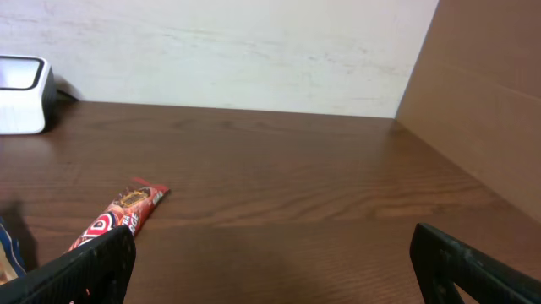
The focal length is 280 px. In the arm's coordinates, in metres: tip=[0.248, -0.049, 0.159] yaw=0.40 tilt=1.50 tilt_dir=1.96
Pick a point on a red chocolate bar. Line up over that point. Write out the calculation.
Red chocolate bar: pixel (132, 206)
Going straight down, the gripper lands: below the picture
Offset right in the picture ≈ -0.128 m
Offset up in the picture ≈ 0.157 m
Picture right, in the arm's axes = (cos(yaw), sin(yaw)) = (cos(0.40), sin(0.40)) = (0.921, 0.389)
Picture up, in the arm's axes = (-sin(yaw), cos(yaw)) = (-0.389, 0.921)
Move = offset right * picture right + offset up * picture up = -0.128 * (0.921, 0.389) + 0.157 * (-0.389, 0.921) = (-0.179, 0.095) m
New position = tip + move = (0.248, -0.049) + (-0.179, 0.095) = (0.069, 0.046) m
Distance to move = sqrt((-0.179)^2 + 0.095^2) = 0.203 m
Lined up already (within 0.02 m)? 0.203 >= 0.02, so no
